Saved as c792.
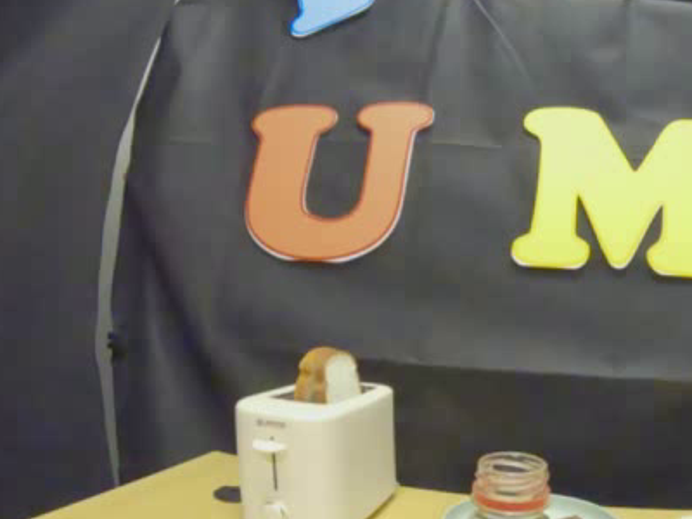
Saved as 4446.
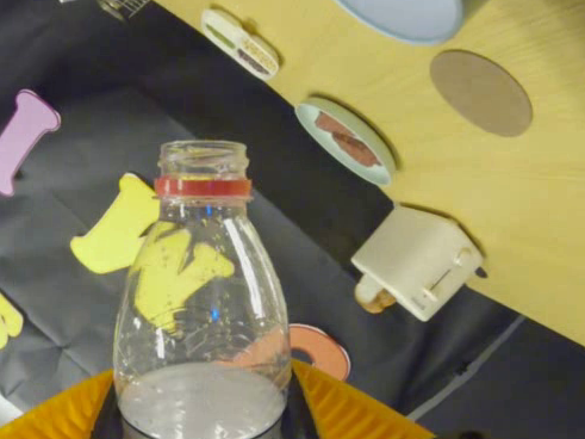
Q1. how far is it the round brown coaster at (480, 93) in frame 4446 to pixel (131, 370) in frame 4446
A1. 12.1 inches.

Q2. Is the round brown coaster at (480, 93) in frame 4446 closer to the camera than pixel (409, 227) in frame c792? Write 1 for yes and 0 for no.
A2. 1

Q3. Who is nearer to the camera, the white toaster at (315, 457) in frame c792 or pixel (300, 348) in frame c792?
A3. The white toaster at (315, 457) in frame c792.

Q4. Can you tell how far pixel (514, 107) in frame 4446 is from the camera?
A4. 9.7 inches.

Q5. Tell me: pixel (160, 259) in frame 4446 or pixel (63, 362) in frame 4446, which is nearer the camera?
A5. Pixel (160, 259) in frame 4446.

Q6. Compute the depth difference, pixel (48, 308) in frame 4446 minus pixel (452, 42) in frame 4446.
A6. 26.0 inches.

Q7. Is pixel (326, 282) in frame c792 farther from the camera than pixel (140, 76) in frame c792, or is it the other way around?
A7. Pixel (140, 76) in frame c792.

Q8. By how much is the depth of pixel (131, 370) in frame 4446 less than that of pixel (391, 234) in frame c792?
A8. 30.0 inches.

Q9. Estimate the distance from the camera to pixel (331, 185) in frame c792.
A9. 36.0 inches.

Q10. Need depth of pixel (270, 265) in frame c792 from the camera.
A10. 36.0 inches.

